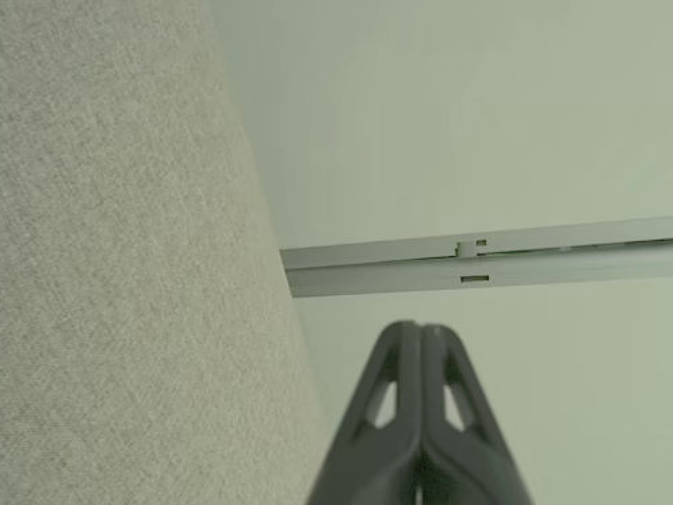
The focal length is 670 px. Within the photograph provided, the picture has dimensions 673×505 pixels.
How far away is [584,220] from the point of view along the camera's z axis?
701mm

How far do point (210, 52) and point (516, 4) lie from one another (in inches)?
15.51

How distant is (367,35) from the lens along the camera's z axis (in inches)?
25.68

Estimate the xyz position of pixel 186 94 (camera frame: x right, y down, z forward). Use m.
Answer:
(-0.061, -0.065, 0.284)

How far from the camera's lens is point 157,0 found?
0.882ft

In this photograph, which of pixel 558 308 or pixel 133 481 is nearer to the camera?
pixel 133 481

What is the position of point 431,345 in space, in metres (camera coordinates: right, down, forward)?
(0.013, 0.013, 0.091)

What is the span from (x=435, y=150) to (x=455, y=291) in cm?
17.7

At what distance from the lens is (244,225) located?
0.327m

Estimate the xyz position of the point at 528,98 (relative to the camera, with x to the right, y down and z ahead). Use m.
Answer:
(0.190, -0.152, 0.649)

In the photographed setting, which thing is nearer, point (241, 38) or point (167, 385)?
point (167, 385)

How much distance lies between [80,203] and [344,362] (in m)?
0.670

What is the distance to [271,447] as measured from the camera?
0.332 meters

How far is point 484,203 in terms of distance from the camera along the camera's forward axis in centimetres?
72.1

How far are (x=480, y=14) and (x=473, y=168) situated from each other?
156 mm

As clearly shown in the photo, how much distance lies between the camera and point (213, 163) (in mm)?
302

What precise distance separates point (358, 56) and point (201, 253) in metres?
0.436

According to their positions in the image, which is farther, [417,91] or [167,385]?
[417,91]

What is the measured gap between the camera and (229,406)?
290 mm

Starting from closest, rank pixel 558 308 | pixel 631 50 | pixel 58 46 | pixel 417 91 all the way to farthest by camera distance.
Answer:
pixel 58 46 → pixel 631 50 → pixel 417 91 → pixel 558 308

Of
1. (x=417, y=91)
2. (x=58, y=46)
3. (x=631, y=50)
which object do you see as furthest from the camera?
(x=417, y=91)

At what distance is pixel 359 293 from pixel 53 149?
619mm

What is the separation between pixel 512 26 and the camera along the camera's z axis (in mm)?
619
